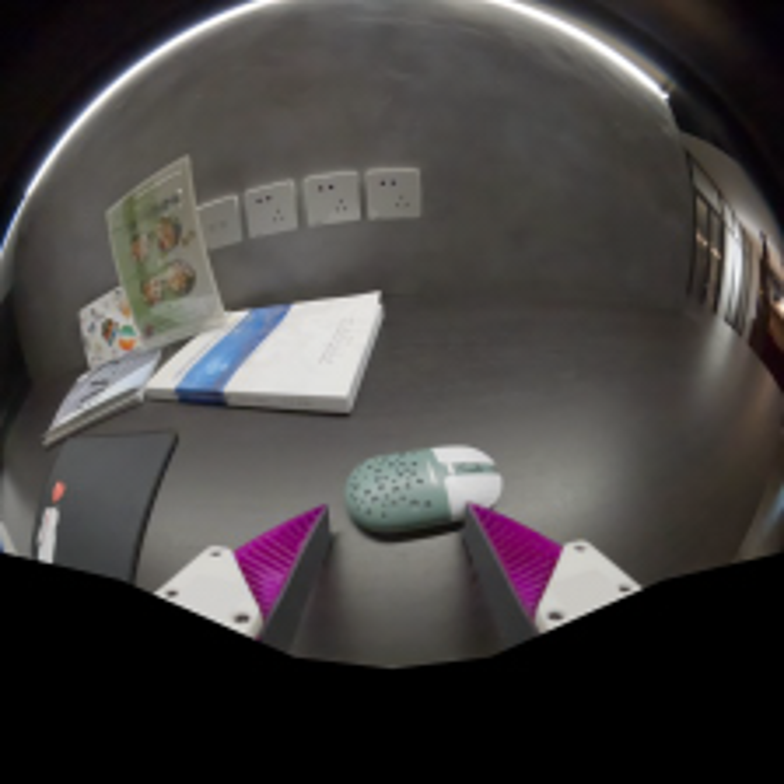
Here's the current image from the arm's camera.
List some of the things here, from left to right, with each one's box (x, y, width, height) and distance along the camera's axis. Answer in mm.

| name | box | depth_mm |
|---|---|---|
| white book | [147, 290, 235, 123] | 338 |
| white wall socket | [200, 196, 42, 52] | 409 |
| white wall socket | [245, 182, 53, 56] | 411 |
| white wall socket | [304, 172, 56, 56] | 419 |
| green and white computer mouse | [346, 444, 158, 92] | 183 |
| white wall socket | [364, 168, 60, 52] | 426 |

